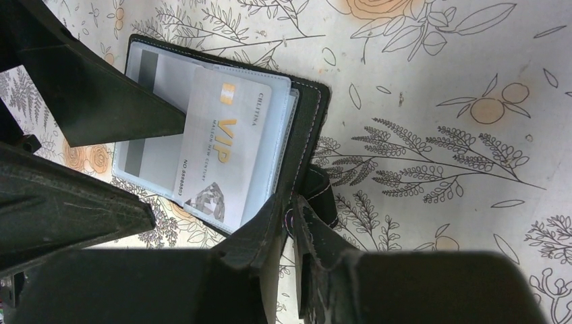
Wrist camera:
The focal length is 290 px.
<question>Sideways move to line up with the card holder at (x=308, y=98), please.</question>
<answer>Right: 1.1 cm.</answer>
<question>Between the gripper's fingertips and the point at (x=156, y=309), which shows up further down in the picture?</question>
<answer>The point at (x=156, y=309).</answer>
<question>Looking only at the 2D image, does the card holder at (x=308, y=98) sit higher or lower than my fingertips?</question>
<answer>Higher.</answer>
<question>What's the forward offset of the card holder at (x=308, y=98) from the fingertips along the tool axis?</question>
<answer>4.0 cm.</answer>
